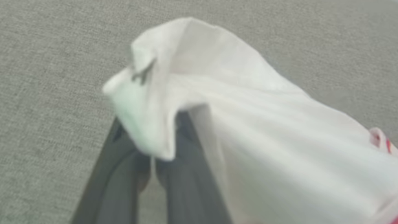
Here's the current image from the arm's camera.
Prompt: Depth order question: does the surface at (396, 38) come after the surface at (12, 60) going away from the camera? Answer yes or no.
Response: yes

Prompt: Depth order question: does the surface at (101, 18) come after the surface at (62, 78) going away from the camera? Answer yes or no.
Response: yes

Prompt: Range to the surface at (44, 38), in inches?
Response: 8.0 in

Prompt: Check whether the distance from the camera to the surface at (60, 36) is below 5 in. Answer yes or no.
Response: no

